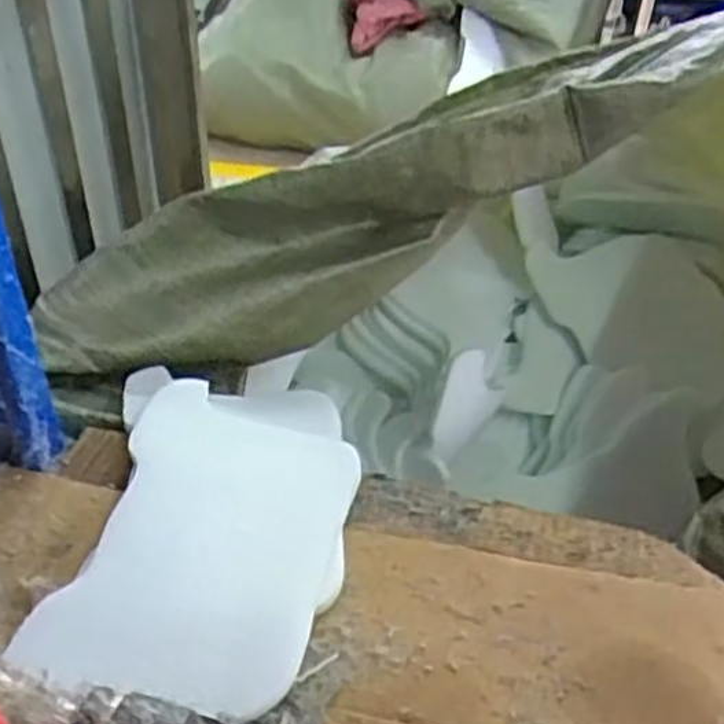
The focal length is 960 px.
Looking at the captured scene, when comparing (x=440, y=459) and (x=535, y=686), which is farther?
(x=440, y=459)

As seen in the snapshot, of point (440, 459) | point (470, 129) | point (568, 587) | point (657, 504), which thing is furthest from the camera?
point (657, 504)

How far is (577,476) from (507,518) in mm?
402

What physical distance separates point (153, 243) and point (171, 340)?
0.232ft

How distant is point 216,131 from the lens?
2.10m

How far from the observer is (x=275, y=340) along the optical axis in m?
0.69

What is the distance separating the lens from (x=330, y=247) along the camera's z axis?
0.73 metres

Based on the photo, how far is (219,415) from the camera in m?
0.58

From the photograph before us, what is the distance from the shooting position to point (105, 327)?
65.5 cm

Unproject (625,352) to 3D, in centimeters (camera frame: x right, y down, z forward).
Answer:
(25.4, -0.8, 95.5)

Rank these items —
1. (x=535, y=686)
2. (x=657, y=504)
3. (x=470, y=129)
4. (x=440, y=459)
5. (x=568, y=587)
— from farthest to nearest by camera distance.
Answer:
(x=657, y=504), (x=440, y=459), (x=470, y=129), (x=568, y=587), (x=535, y=686)

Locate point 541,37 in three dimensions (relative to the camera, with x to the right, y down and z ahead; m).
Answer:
(0.369, -0.669, 2.078)

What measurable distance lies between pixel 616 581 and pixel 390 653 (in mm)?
124

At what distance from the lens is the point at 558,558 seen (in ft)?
1.68

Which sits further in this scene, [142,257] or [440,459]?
[440,459]

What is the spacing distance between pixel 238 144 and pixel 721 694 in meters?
1.83

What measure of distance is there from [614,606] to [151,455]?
259 mm

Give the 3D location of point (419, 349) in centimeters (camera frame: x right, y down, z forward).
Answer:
(5.4, -1.1, 91.3)

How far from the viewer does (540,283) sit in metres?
0.96

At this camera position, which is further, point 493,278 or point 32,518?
point 493,278

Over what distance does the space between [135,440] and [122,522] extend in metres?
0.07

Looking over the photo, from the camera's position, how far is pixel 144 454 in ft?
1.75

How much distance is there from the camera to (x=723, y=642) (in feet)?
1.52
